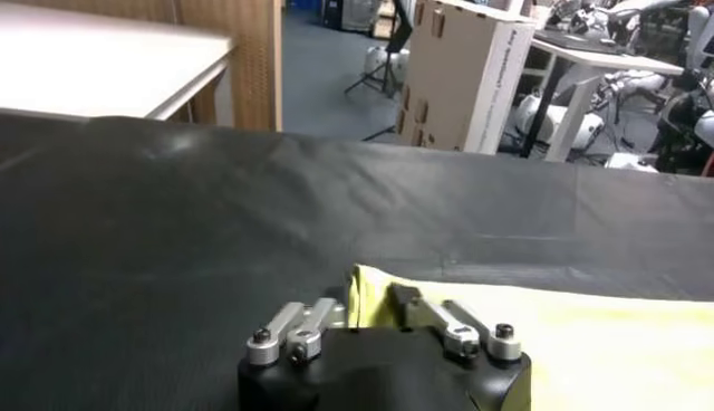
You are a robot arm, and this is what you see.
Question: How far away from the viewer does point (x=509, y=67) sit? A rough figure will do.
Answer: 39 inches

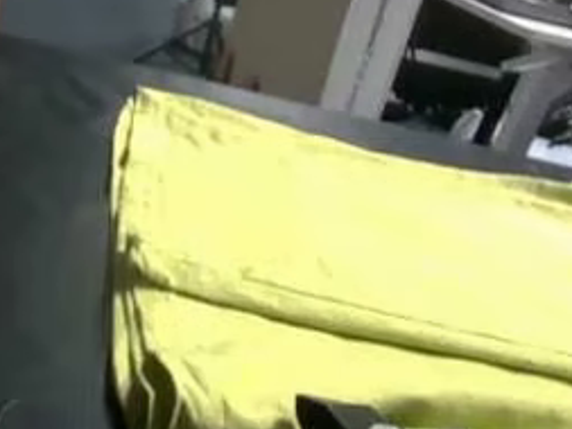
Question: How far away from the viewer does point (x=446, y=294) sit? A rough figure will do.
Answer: 15 inches

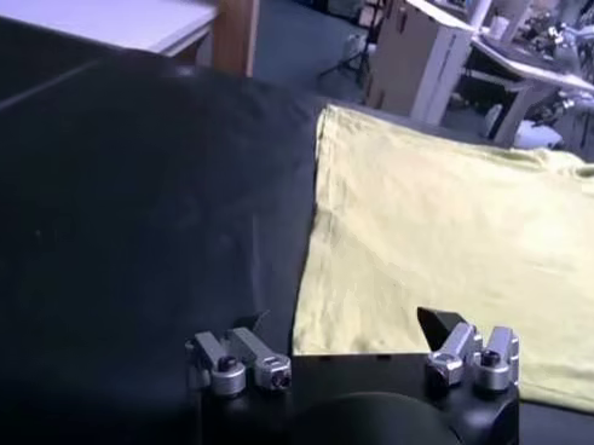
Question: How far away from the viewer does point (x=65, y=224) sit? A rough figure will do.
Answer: 13 inches

